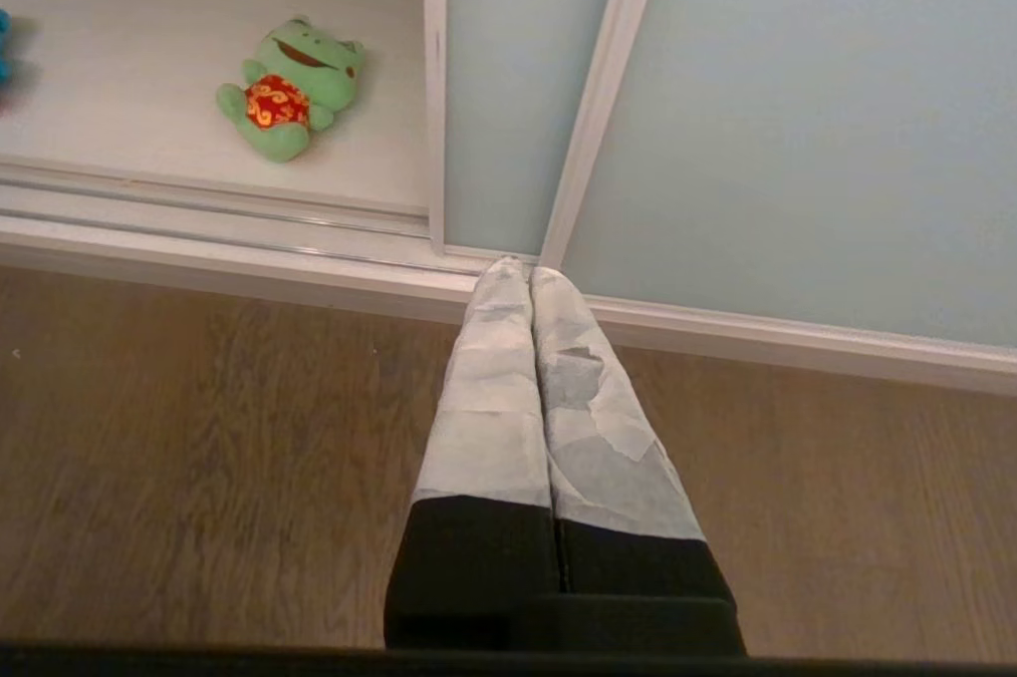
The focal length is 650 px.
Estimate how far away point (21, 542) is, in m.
0.67
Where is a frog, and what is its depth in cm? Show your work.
Pixel: (303, 66)
Edge pixels: (245, 139), (336, 39)
Apparent size = √((336 − 245)² + (139 − 39)²) = 135 px
Physical size ≈ 16.5 cm
Depth = focal length × physical size / apparent size = 650 × 16.5 / 135 = 79.4 cm
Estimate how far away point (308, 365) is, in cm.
76.7
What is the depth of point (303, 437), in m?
0.73
